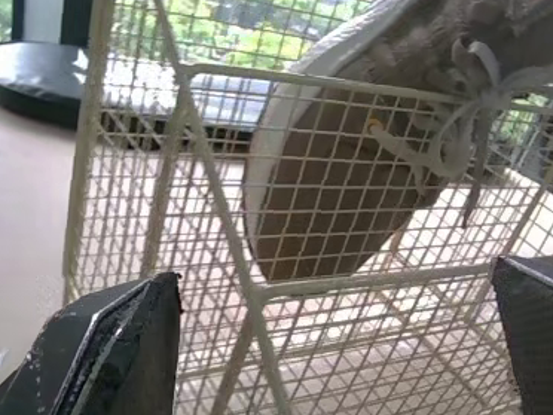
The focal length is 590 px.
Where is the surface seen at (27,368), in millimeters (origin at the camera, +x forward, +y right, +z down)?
(65, -28, 18)

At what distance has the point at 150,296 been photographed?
0.277 feet

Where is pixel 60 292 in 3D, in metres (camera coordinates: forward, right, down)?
(0.292, -0.109, 0.042)

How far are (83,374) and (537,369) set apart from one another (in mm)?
62

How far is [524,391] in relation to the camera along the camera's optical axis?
87 mm

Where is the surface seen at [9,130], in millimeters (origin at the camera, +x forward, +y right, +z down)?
(434, -196, -57)

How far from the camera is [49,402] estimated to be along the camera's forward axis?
6.0cm

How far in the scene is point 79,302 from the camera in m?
0.081

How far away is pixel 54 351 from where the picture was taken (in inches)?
2.63

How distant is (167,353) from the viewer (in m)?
0.087

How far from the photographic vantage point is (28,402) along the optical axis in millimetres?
60

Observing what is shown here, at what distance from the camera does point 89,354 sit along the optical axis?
67 mm

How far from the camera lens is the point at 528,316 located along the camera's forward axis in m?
0.087
